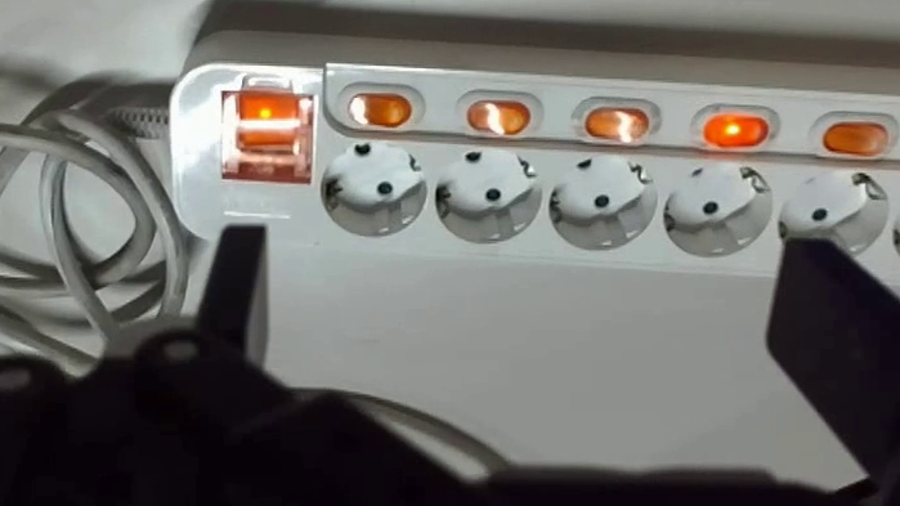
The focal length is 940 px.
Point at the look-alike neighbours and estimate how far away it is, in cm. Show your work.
Location: (854, 139)
Opposite edges: (822, 135), (890, 141)
Size in the image = sqrt((890 - 822)^2 + (141 - 135)^2) = 68 px
Physical size: about 2.3 cm
Depth = focal length * physical size / size in the image = 940 * 2.3 / 68 = 31.8 cm
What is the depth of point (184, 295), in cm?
41.0
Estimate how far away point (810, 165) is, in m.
0.338
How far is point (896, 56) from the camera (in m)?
0.359
